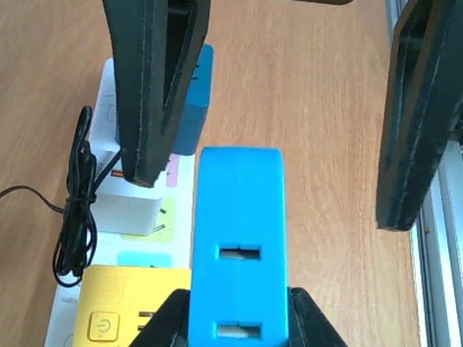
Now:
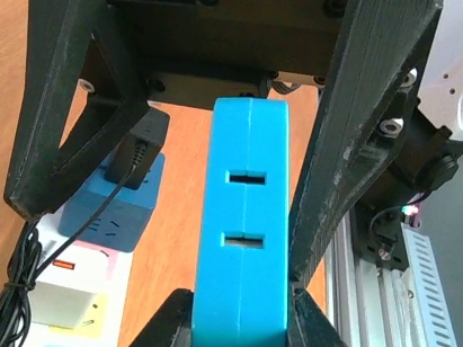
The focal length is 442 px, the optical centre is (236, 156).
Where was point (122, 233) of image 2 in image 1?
[179, 136]
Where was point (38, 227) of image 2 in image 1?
[91, 139]
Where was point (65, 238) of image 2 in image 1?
[120, 147]
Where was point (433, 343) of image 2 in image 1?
out of view
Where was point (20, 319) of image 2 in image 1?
[87, 231]
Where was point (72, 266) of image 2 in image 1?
hidden
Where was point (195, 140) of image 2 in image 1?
[247, 29]
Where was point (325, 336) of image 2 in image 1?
on the gripper
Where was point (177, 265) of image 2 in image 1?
hidden
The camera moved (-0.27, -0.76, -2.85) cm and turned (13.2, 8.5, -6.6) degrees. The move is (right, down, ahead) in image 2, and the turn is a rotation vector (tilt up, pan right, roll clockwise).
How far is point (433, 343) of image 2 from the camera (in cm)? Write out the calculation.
In image 1: out of view, so can't triangulate
Estimated depth ≈ 44.8 cm
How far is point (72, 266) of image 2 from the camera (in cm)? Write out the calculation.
In image 1: hidden, so can't triangulate
Estimated depth ≈ 26.1 cm
